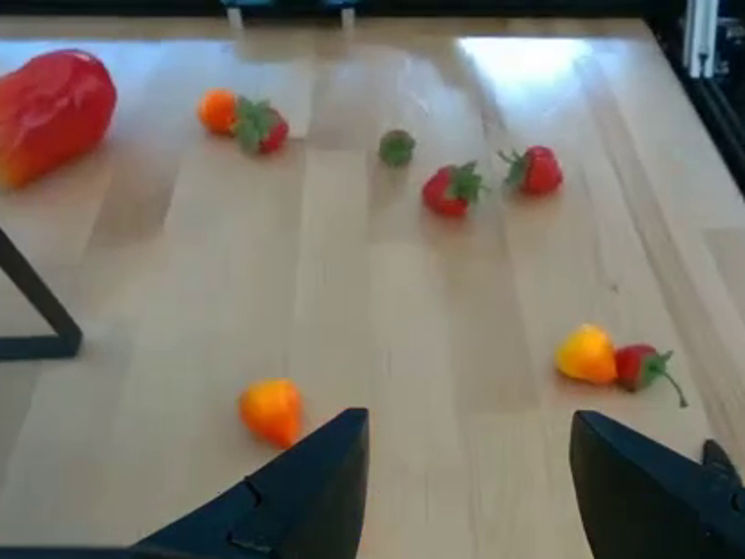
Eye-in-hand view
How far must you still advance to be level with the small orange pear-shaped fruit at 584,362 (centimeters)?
~20.3 centimeters.
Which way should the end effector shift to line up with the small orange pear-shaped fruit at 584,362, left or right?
Right.
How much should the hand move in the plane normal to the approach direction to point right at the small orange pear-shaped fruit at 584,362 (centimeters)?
Right: 8.3 centimeters, down: 7.0 centimeters.
